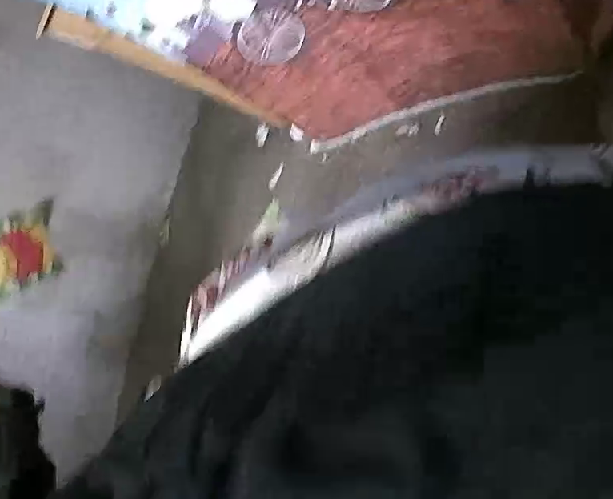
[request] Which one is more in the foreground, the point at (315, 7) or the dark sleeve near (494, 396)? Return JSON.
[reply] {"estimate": "dark sleeve near (494, 396)"}
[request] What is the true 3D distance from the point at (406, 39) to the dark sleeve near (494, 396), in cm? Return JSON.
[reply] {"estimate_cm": 67.3}
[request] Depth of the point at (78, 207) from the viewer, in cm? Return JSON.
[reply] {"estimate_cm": 167.8}
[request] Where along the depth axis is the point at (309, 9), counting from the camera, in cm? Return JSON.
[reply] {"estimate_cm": 64.5}
